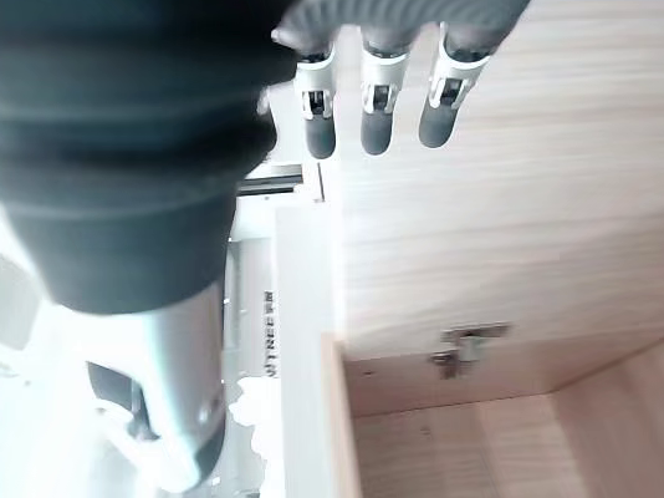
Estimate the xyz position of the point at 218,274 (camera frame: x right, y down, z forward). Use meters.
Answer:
(-0.030, 0.007, 0.101)

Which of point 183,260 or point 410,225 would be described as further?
point 410,225

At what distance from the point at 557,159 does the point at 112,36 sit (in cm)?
27.8

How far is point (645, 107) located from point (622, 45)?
0.169 feet

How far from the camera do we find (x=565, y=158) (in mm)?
266

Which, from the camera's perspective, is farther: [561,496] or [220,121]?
[561,496]

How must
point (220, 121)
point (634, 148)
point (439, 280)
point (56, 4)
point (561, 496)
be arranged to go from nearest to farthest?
point (56, 4), point (220, 121), point (634, 148), point (439, 280), point (561, 496)

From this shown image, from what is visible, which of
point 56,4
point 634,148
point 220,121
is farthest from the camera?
point 634,148

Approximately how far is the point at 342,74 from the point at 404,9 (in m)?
0.13

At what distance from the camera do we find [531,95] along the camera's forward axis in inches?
8.98

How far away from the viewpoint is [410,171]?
0.839 feet

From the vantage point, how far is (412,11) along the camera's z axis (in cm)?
7.7

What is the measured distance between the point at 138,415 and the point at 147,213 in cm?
7.2

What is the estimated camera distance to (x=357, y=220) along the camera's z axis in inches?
11.07

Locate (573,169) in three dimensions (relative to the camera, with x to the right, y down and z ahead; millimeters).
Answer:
(157, -51, 273)

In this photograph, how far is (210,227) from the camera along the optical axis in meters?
0.09

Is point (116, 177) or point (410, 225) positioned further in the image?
point (410, 225)

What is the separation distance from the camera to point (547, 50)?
0.21m

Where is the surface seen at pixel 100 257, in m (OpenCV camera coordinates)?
(-0.050, 0.002, 0.082)

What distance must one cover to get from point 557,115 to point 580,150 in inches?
1.43

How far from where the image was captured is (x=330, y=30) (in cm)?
10.0

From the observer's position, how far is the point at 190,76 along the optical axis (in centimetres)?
5.5

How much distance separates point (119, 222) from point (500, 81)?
0.21 m
